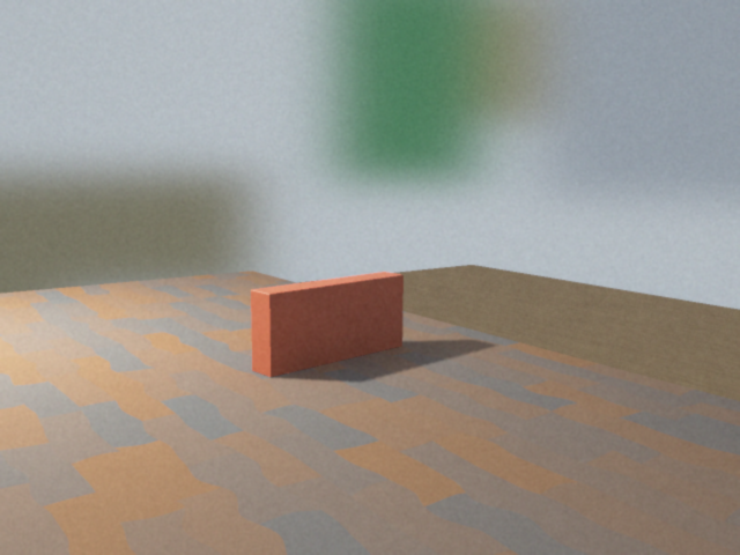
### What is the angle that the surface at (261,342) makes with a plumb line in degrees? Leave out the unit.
0

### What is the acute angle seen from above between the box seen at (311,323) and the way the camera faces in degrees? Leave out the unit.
46

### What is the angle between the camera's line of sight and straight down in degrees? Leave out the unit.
81

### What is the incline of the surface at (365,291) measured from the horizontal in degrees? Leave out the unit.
90

